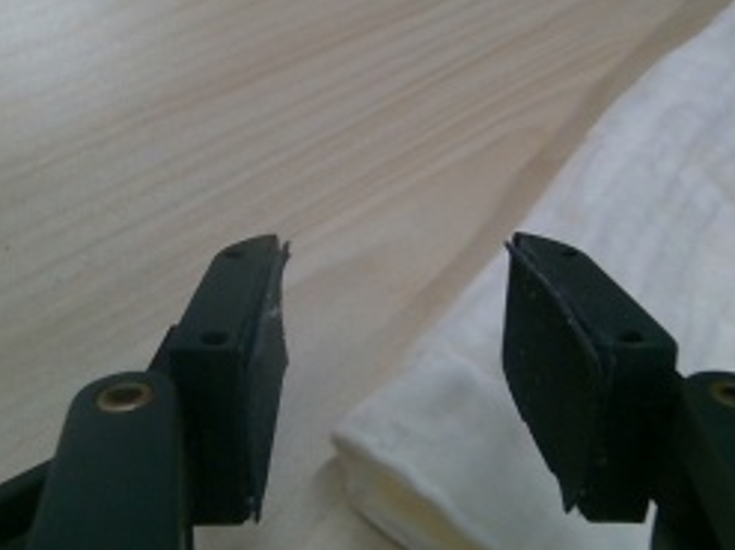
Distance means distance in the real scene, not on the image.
Distance from the point at 31,52 to the point at 703,120? Answer: 195 mm
Judge whether the point at 703,120 lies more than 90 mm away from the camera. True or false? Answer: true
Could you work out the distance between the point at 403,477 and the point at 108,367? Answer: 63 mm
Answer this for the image: the point at 31,52 closer to the camera than the point at 403,477? True or false? Answer: false
